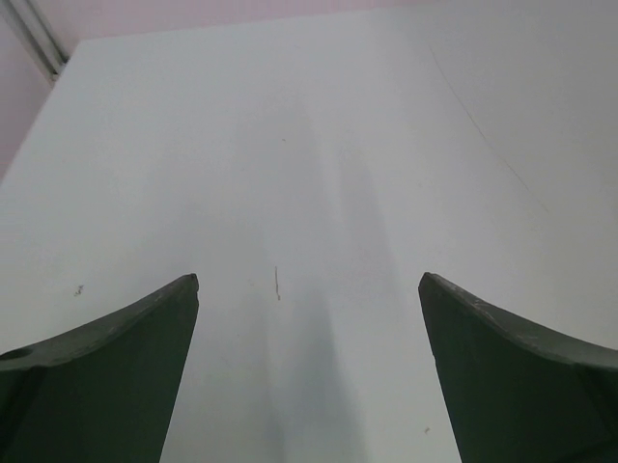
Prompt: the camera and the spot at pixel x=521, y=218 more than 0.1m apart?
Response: Yes.

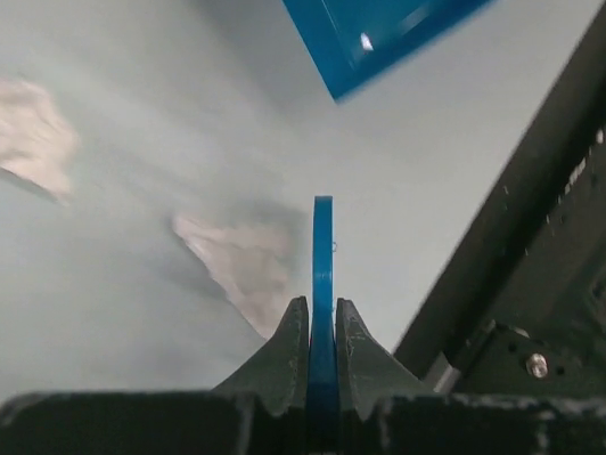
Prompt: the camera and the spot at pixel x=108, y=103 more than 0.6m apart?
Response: No.

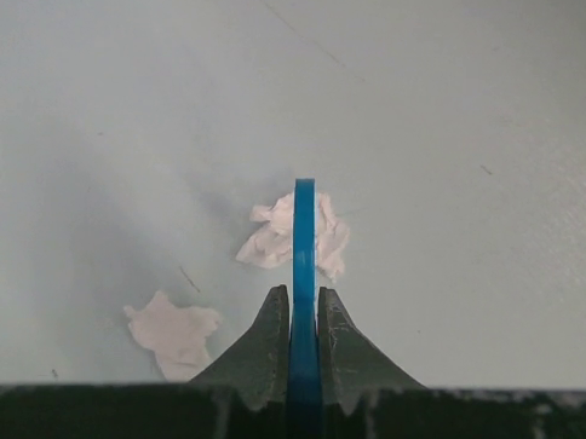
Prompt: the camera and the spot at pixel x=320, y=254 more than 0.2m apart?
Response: Yes.

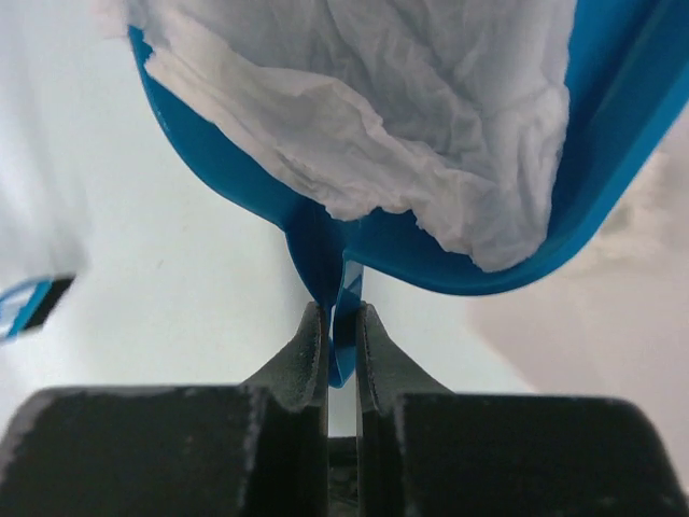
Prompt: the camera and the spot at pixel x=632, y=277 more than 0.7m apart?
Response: No.

